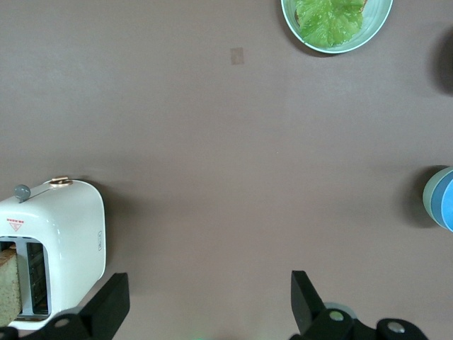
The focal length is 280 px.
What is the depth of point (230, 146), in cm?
55.2
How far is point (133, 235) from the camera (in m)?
0.59
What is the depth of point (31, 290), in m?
0.45
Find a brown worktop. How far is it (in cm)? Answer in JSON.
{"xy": [212, 142], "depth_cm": 55.0}
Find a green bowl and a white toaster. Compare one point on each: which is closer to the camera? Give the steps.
Green bowl: pixel (428, 197), depth: about 54.4 cm
White toaster: pixel (60, 248), depth: about 43.3 cm
Compare the depths: 43.3 < 54.4
Closer: white toaster
